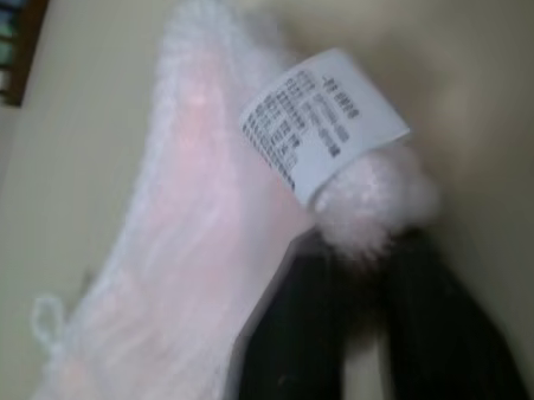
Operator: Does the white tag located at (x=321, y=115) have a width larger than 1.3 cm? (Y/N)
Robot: Y.
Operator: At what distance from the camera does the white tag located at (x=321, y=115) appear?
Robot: Approx. 83 mm.
